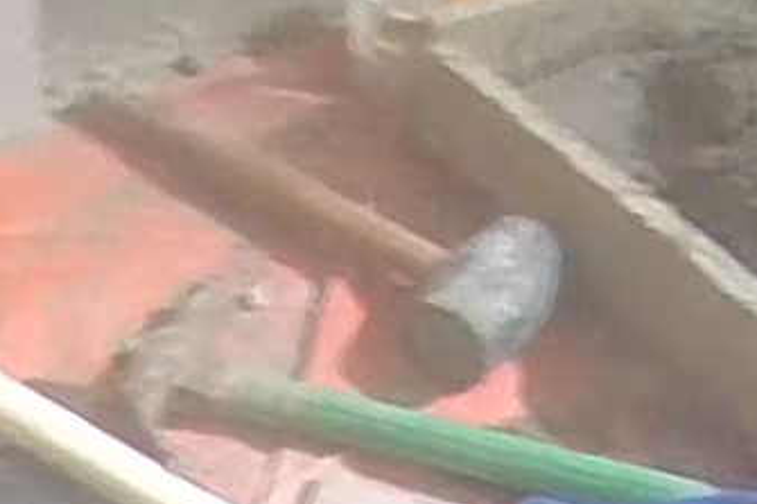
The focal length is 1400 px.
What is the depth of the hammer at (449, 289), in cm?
82.1
